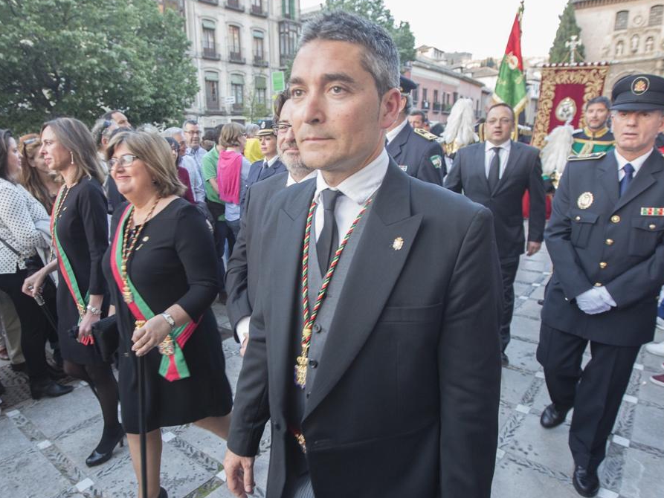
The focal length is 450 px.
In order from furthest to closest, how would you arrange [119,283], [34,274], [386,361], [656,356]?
1. [656,356]
2. [34,274]
3. [119,283]
4. [386,361]

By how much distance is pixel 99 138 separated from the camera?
4319 millimetres

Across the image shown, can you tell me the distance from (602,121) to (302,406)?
752 cm

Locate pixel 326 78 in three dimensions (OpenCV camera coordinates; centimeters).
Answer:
(-2, -49, 133)

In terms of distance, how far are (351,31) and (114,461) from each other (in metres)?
3.10

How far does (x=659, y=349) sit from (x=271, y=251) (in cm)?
490

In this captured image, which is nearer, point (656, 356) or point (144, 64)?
point (656, 356)

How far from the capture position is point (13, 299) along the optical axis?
364 cm

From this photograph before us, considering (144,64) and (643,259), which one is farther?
(144,64)

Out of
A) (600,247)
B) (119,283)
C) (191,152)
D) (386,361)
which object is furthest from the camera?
(191,152)

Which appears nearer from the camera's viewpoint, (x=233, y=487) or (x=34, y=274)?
(x=233, y=487)

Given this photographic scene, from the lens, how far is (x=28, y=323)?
3.68 meters

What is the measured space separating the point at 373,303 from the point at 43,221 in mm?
3676

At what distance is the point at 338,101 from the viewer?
134 centimetres

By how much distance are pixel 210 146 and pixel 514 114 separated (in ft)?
18.1

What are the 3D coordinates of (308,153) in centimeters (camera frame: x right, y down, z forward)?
(-7, -28, 136)

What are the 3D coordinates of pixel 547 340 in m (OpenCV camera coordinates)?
(1.37, 0.60, 3.07)

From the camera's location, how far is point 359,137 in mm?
1361

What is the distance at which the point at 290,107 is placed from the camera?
4.62 feet

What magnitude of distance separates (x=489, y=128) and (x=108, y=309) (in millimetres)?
3579

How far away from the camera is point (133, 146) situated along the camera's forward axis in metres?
2.36

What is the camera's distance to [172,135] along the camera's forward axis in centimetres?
724

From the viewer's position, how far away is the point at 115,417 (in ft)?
9.90
